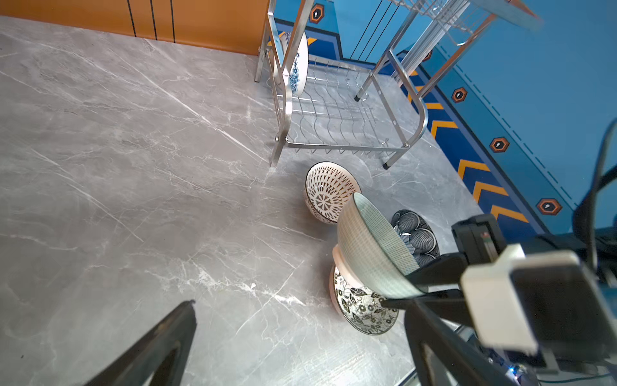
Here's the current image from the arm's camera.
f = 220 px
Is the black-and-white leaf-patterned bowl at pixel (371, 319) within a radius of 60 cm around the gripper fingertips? Yep.
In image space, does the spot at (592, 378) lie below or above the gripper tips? Below.
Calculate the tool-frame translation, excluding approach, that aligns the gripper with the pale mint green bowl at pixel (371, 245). Right by 6.3 cm and down by 4.2 cm.
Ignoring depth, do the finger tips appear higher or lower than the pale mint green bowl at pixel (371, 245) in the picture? Lower.
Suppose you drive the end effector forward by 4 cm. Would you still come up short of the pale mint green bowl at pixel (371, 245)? Yep.
